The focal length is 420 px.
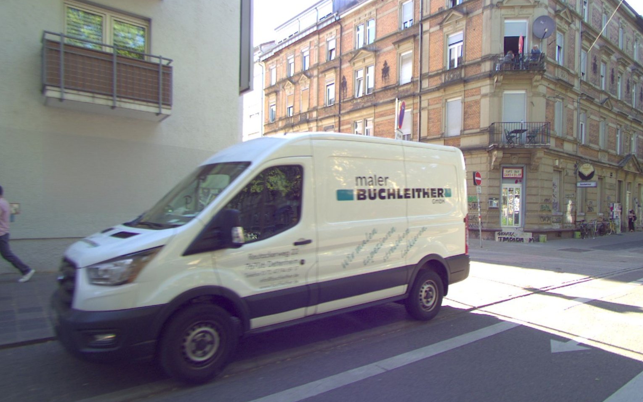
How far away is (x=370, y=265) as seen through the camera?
5.10 m

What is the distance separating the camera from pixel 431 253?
19.1 ft

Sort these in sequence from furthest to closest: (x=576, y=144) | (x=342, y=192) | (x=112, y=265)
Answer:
(x=576, y=144)
(x=342, y=192)
(x=112, y=265)

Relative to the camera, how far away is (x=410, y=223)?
5.57m

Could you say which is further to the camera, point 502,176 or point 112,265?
point 502,176

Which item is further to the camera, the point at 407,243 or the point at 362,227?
the point at 407,243

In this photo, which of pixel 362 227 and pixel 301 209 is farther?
pixel 362 227

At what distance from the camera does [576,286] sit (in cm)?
838

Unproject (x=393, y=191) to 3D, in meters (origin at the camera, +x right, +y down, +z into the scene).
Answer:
(0.93, -0.11, 5.35)

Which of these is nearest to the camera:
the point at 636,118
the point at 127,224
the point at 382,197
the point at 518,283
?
the point at 127,224

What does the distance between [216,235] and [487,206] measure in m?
19.8

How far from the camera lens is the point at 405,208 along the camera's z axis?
552 centimetres

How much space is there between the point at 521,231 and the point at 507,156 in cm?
375

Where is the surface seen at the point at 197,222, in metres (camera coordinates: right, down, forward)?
(-1.13, 0.19, 3.90)

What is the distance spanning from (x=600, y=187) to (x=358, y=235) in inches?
1109

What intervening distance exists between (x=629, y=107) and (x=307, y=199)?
3373cm

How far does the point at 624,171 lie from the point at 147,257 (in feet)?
112

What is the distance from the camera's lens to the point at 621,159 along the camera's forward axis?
28125 millimetres

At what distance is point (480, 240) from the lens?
777 inches

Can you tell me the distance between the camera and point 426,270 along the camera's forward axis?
228 inches

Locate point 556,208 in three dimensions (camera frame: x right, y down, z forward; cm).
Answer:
(1301, 41, 2243)

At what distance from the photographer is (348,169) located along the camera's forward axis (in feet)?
16.3

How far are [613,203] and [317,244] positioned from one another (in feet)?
98.0
